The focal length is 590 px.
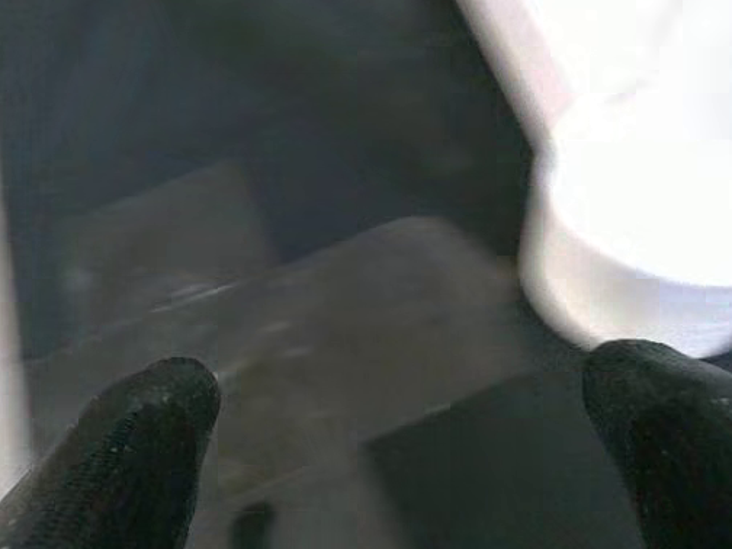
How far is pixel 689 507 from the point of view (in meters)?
0.071

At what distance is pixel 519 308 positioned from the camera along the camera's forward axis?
7.34 inches

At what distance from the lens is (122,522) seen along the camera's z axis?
66 millimetres

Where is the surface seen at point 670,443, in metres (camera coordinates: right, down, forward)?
(0.039, 0.022, 0.075)

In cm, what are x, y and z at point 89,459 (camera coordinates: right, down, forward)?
(-3.2, 2.1, 6.8)

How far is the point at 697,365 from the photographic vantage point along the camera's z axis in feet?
0.278

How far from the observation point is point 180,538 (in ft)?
0.275

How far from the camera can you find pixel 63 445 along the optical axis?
0.070m

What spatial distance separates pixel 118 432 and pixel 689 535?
7.0cm

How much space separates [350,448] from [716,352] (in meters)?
0.105

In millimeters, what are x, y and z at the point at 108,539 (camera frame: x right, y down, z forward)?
(-28, 28, 63)

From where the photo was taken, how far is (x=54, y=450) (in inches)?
2.76

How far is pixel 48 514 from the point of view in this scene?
61 millimetres

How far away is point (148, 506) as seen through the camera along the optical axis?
0.236 ft
